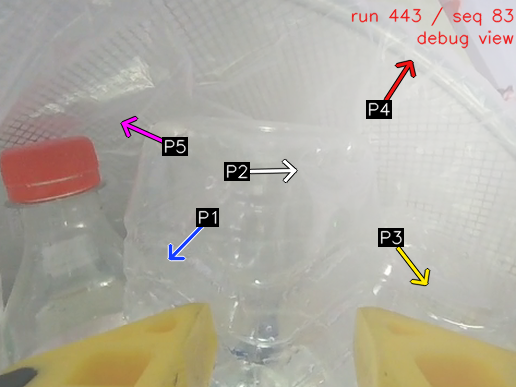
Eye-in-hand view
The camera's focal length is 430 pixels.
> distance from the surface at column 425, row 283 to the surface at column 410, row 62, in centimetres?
around 8.8 cm
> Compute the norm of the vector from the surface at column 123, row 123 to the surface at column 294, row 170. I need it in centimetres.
around 6.9 cm
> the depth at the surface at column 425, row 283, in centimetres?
around 16.9 cm
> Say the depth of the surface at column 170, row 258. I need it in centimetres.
around 19.0 cm
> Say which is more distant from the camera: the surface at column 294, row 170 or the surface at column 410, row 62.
the surface at column 294, row 170
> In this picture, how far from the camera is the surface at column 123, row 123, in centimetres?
around 15.6 cm
